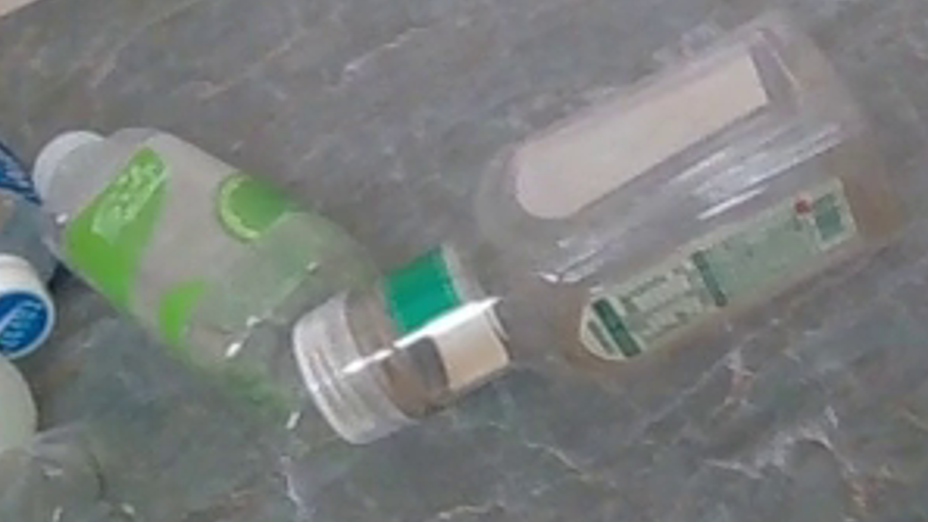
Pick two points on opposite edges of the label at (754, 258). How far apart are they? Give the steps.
True size ≈ 7.8 cm
Endpoints: (581, 340), (850, 214)
Size in the image = √((850 - 581)² + (340 - 214)²) = 297 px
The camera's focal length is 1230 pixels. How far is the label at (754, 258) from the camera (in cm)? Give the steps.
Depth = focal length · true size / size in the image = 1230 · 7.8 / 297 = 32.3 cm
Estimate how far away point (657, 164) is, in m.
0.32
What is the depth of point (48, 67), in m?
0.56
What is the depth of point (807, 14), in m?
0.41
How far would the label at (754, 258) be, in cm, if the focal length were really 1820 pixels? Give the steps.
Depth = focal length · true size / size in the image = 1820 · 7.8 / 297 = 47.8 cm
